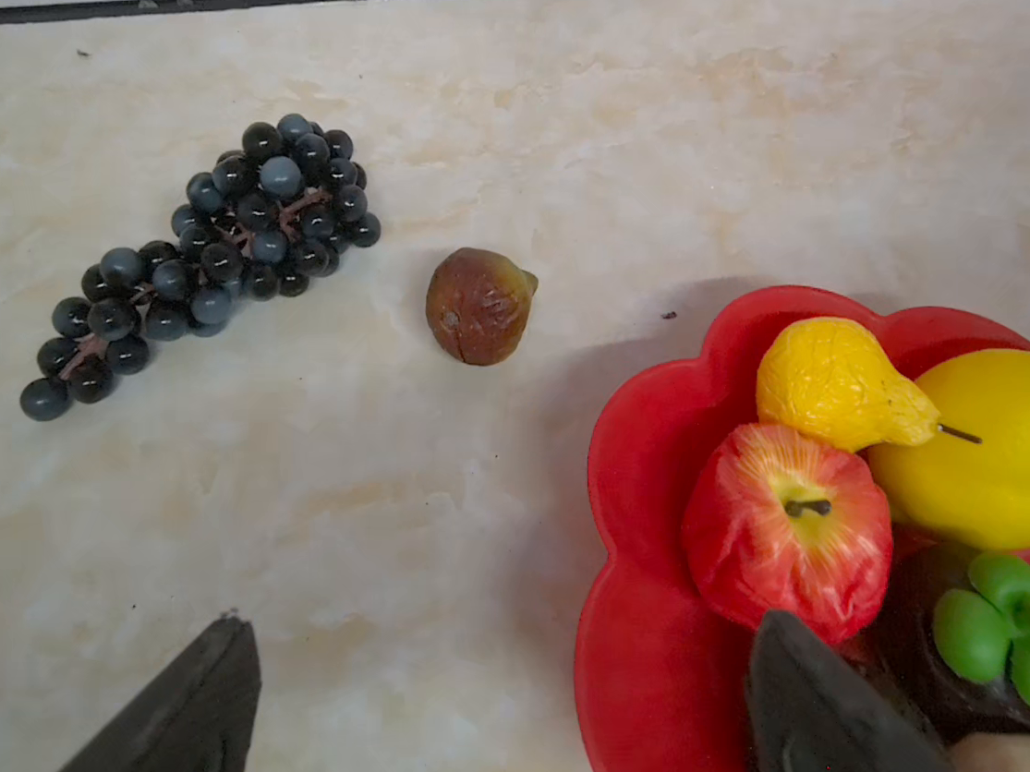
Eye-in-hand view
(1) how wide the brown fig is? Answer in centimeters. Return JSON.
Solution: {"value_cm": 4.7}
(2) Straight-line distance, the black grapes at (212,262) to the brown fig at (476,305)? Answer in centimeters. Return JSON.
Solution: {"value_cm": 12.1}
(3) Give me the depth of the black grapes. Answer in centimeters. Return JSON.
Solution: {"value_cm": 27.9}
